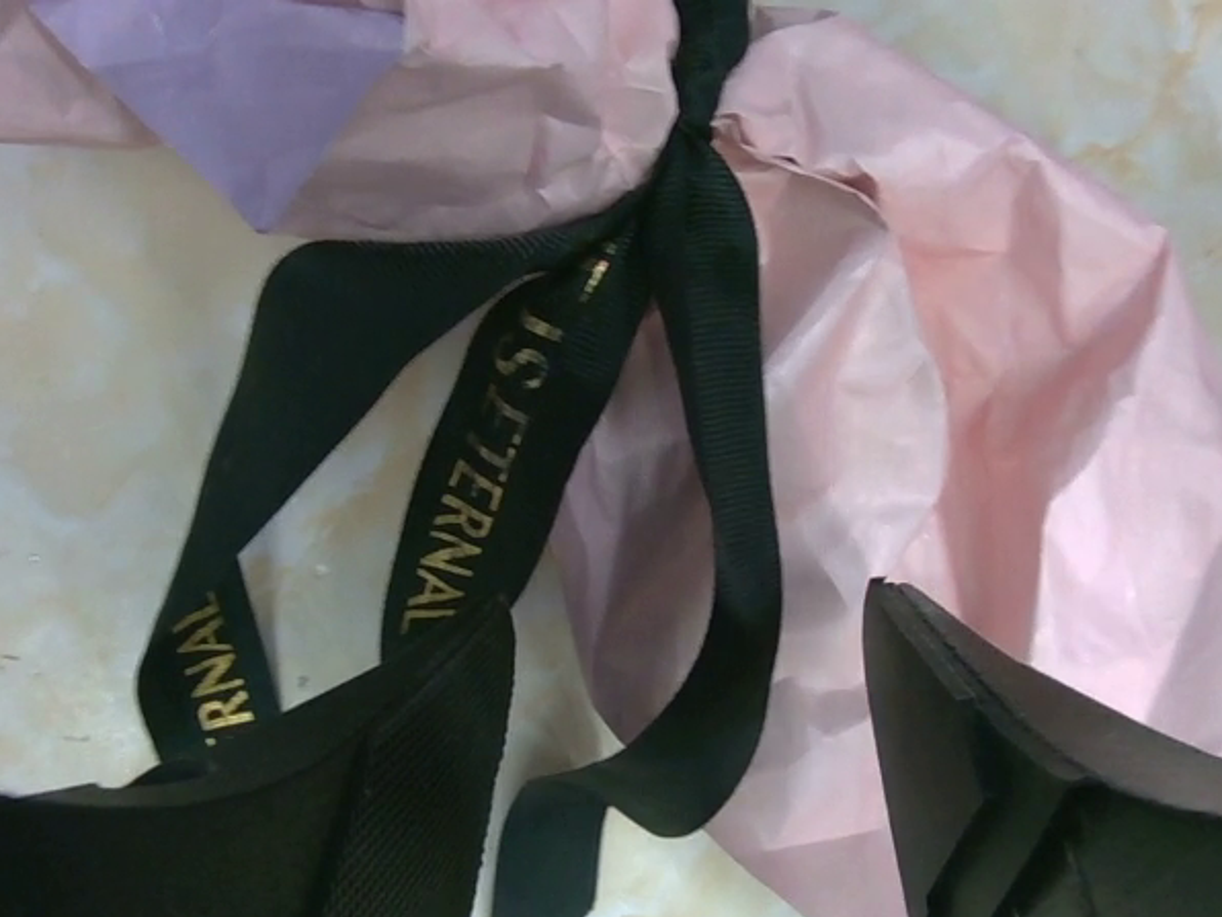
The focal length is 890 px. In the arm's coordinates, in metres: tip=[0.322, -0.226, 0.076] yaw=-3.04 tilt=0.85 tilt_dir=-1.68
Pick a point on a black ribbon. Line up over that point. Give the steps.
Black ribbon: at (361, 302)
Spot straight below the gripper: (699, 607)
Error right in the image ≈ -0.052 m
Error up in the image ≈ 0.046 m
Image right, in the arm's axes = (cos(yaw), sin(yaw)) = (cos(-3.04), sin(-3.04)) = (-0.995, -0.101)
Image up, in the arm's axes = (-sin(yaw), cos(yaw)) = (0.101, -0.995)
Move = error right × image right + error up × image up = -0.052 × (-0.995, -0.101) + 0.046 × (0.101, -0.995) = (0.056, -0.041) m
New position = tip + move = (0.322, -0.226) + (0.056, -0.041) = (0.378, -0.267) m
Length of the move = √(0.056² + (-0.041)²) = 0.069 m
Lined up before moving (within 0.02 m)? 0.069 ≥ 0.02, so no
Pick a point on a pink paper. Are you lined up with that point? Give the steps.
Pink paper: at (1013, 456)
Spot straight below the gripper: (699, 607)
Error right in the image ≈ 0.069 m
Error up in the image ≈ 0.026 m
Image right, in the arm's axes = (cos(yaw), sin(yaw)) = (cos(-3.04), sin(-3.04)) = (-0.995, -0.101)
Image up, in the arm's axes = (-sin(yaw), cos(yaw)) = (0.101, -0.995)
Move = error right × image right + error up × image up = 0.069 × (-0.995, -0.101) + 0.026 × (0.101, -0.995) = (-0.066, -0.033) m
New position = tip + move = (0.322, -0.226) + (-0.066, -0.033) = (0.256, -0.259) m
Length of the move = √((-0.066)² + (-0.033)²) = 0.074 m
Lined up (within 0.02 m)? 0.074 ≥ 0.02, so no
